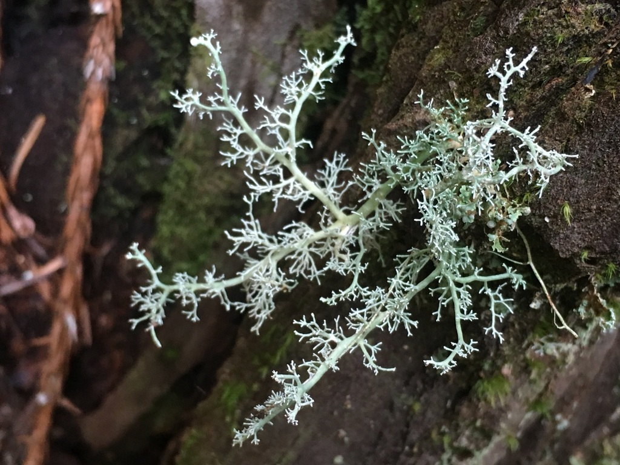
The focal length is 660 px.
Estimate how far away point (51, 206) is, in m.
0.162
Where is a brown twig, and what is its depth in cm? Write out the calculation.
Location: (25, 149)
Endpoints: (8, 187), (41, 114)
Apparent span = √((41 - 8)² + (187 - 114)²) = 80 px
Physical span ≈ 1.9 cm
Depth = focal length × physical span / apparent span = 660 × 1.9 / 80 = 15.7 cm
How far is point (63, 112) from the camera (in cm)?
15.7
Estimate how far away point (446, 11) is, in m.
0.141
